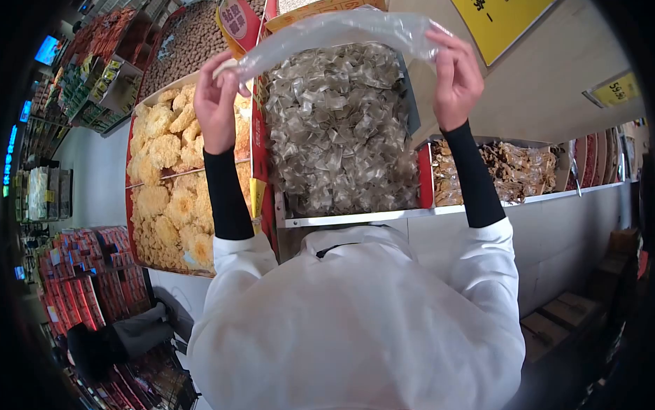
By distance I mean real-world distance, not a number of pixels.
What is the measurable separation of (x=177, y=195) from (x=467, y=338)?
0.910 m

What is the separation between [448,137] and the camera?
0.262 m

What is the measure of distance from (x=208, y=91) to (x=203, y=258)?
62.4 centimetres

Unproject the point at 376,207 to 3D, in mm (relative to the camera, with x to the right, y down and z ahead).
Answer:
(160, 10, 695)

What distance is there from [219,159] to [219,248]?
182 mm

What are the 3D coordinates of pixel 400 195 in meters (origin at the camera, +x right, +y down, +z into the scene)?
(0.240, -0.032, 0.680)

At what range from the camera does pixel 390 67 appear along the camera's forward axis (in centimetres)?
52.9

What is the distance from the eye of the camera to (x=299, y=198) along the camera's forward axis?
27.11 inches

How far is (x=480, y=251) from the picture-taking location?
0.286 meters

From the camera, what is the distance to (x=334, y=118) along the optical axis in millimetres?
556

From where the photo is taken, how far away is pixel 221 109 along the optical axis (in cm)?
22.1

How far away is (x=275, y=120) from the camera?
614 millimetres

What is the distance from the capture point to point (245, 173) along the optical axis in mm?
647

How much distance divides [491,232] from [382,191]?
1.347 ft

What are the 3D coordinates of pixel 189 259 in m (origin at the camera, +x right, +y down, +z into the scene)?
(-0.605, 0.237, 0.780)

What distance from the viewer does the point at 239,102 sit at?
27.94 inches
